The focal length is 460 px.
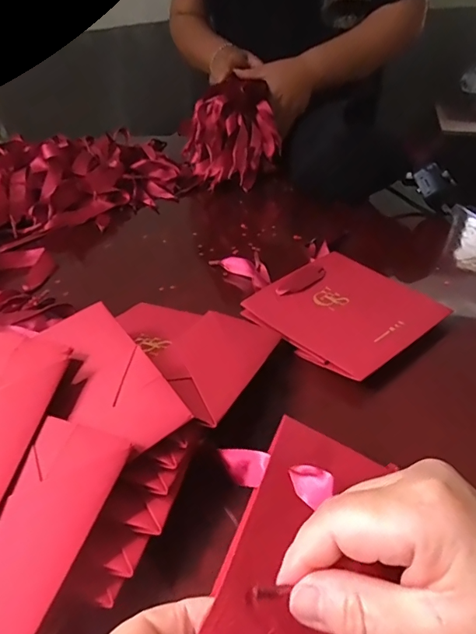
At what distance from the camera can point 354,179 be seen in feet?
2.148

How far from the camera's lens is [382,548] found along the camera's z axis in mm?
164

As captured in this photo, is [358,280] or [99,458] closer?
[99,458]

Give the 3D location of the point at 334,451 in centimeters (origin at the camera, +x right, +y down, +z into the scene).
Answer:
(5.4, 7.6, 25.6)

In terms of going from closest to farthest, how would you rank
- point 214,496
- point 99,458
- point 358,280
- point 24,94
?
point 99,458 → point 214,496 → point 358,280 → point 24,94

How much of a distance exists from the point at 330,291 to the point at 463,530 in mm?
305

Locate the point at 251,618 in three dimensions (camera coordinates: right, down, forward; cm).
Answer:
(0.6, 12.3, 18.6)

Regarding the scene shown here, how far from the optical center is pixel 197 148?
31.16 inches

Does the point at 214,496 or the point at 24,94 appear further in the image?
the point at 24,94

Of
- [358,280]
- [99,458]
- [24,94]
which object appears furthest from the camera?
[24,94]

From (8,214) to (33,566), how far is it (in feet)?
1.781

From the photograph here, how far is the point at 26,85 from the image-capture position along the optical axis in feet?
7.434

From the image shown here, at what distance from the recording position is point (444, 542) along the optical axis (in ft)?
0.513

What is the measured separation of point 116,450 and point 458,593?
0.173 metres

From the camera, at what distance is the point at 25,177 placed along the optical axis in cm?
67.1

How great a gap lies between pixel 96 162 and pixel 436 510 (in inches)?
28.51

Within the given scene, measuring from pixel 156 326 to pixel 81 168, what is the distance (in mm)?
453

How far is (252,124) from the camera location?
76.3 cm

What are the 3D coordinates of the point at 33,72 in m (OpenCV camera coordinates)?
(-1.012, -1.208, 2.255)

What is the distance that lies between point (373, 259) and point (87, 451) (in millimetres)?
565

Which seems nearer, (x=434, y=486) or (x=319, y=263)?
(x=434, y=486)

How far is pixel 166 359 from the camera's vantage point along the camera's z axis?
33.3 centimetres

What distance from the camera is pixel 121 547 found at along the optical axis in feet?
0.761
